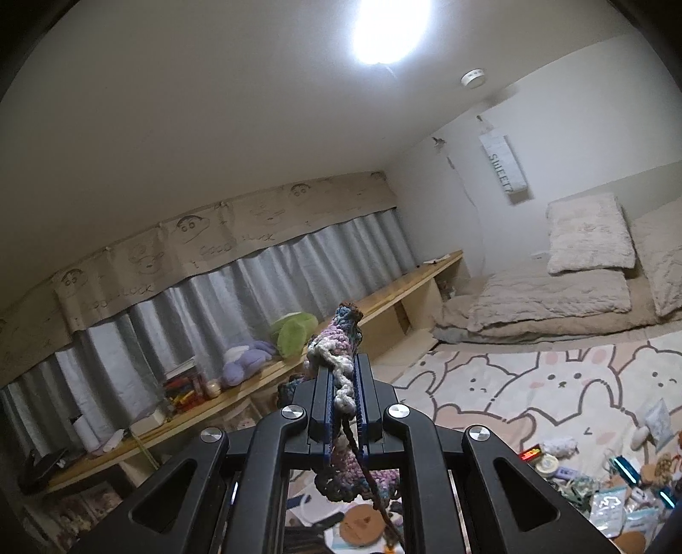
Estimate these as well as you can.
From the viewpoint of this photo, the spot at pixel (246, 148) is 2 ft away.
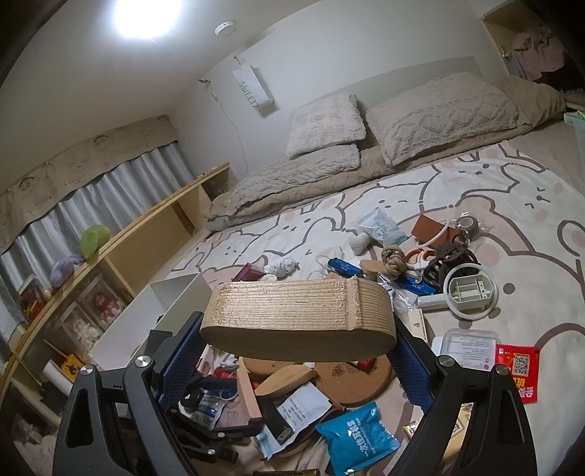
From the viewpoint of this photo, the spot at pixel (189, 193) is 4 ft away.
